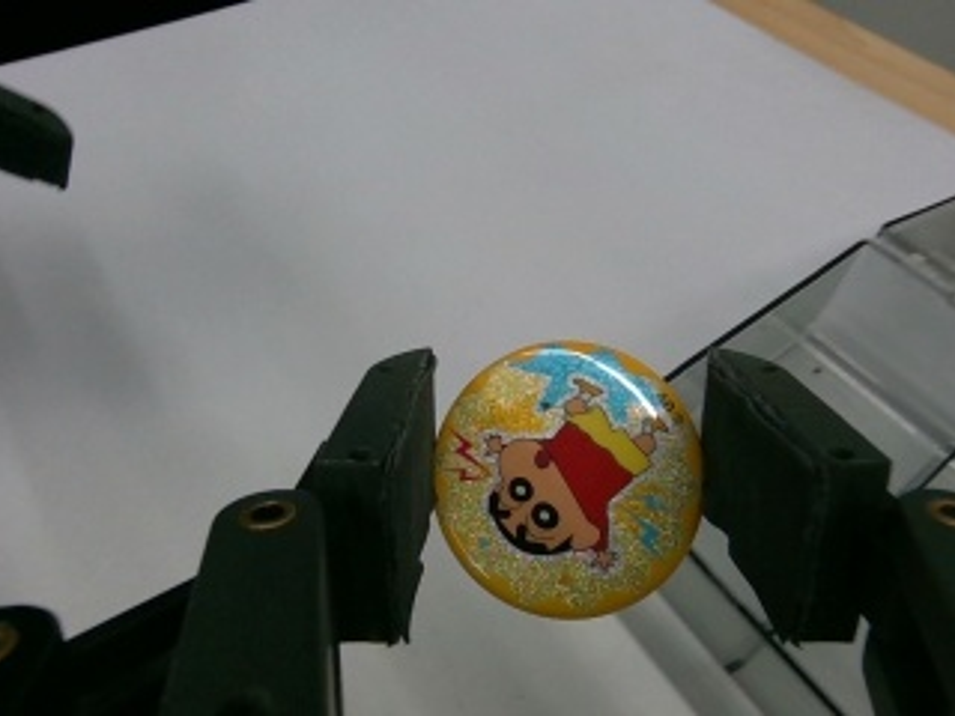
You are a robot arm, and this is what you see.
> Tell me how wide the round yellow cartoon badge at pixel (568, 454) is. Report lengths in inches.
The round yellow cartoon badge at pixel (568, 454): about 1.5 inches.
